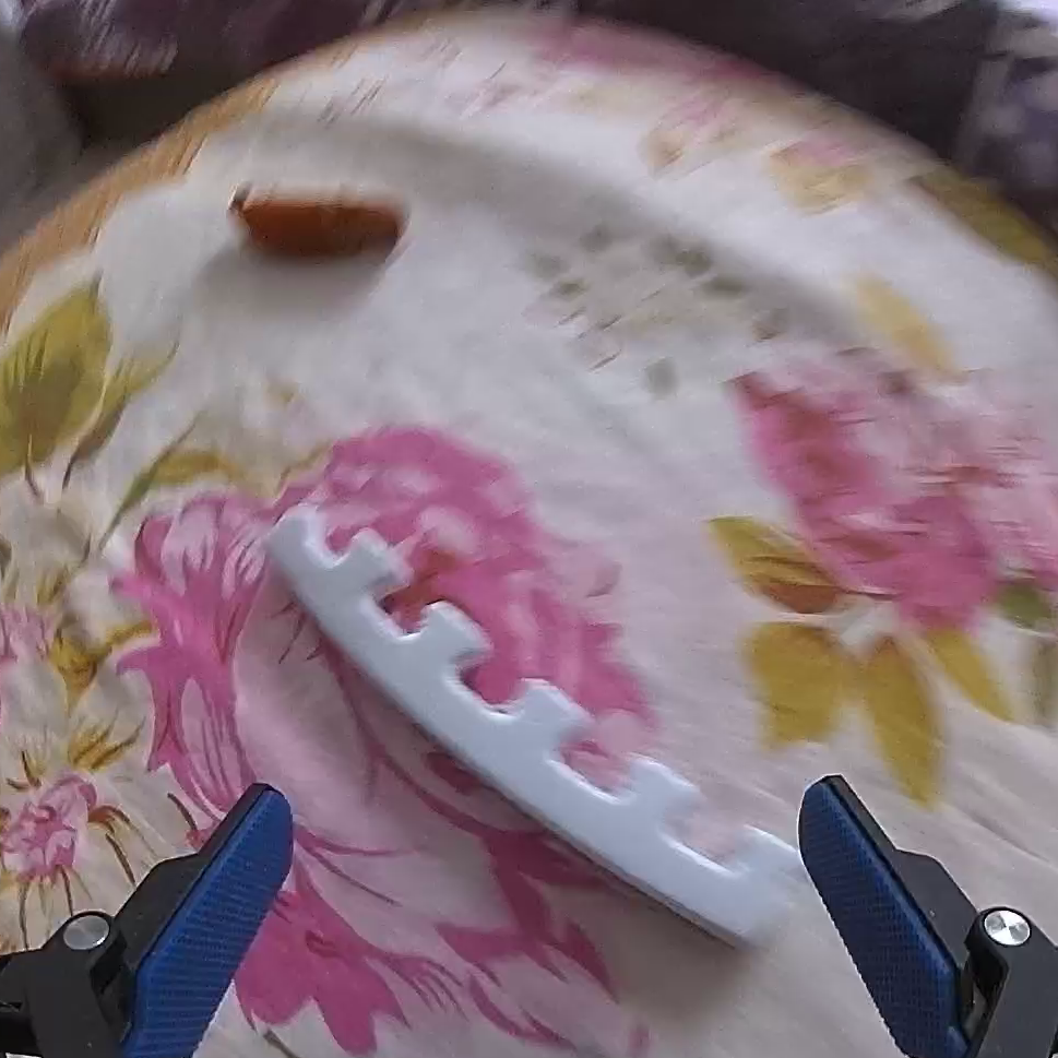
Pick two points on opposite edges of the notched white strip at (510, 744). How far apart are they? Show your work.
Physical size ≈ 2.4 cm
Edge pixels: (483, 781), (554, 687)
Size in the image = √((554 − 483)² + (781 − 687)²) = 118 px
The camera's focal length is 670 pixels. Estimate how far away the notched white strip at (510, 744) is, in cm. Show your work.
Depth = focal length × physical size / size in the image = 670 × 2.4 / 118 = 13.6 cm
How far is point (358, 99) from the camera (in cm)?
24.8
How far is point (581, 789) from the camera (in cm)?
13.1
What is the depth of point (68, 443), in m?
0.189
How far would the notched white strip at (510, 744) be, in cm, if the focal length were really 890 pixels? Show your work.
Depth = focal length × physical size / size in the image = 890 × 2.4 / 118 = 18.1 cm
